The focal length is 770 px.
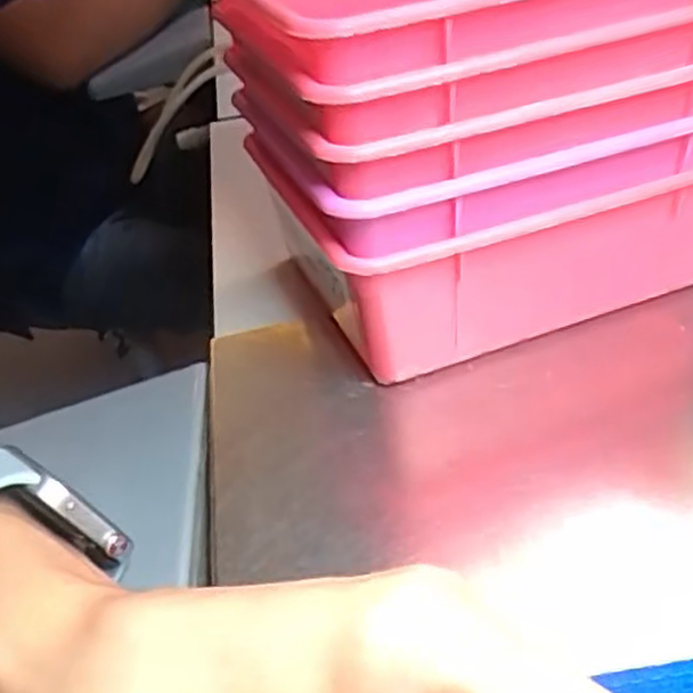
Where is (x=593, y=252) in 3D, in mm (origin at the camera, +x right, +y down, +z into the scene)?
(95, -36, 291)

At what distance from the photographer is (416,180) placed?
248 millimetres

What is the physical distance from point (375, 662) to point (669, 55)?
0.215 m

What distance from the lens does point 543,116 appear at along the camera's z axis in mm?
246

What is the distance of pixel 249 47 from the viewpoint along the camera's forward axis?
1.041 ft

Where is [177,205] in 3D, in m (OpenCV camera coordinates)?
(-0.241, -0.201, 1.128)

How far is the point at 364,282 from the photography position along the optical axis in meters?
0.267

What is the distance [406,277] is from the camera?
26.8cm

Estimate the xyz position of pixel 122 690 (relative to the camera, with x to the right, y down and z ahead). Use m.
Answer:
(-0.044, 0.067, 0.152)

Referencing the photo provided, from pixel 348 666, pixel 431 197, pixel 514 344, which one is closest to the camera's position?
pixel 348 666

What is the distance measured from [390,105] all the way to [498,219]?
6.1 centimetres

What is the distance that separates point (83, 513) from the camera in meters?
0.234

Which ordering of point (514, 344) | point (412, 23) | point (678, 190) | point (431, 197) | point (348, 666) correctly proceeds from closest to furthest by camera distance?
point (348, 666) < point (412, 23) < point (431, 197) < point (678, 190) < point (514, 344)

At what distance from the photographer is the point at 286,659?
14.4 centimetres

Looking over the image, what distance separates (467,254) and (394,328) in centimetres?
4.0

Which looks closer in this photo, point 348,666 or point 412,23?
point 348,666

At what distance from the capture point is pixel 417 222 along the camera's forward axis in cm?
26.0

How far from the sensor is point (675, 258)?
30.8 centimetres

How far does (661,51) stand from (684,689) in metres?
0.193

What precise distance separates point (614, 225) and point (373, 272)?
96 millimetres

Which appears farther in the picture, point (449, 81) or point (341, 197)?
point (341, 197)

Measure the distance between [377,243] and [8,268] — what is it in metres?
1.042

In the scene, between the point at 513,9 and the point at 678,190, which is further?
the point at 678,190
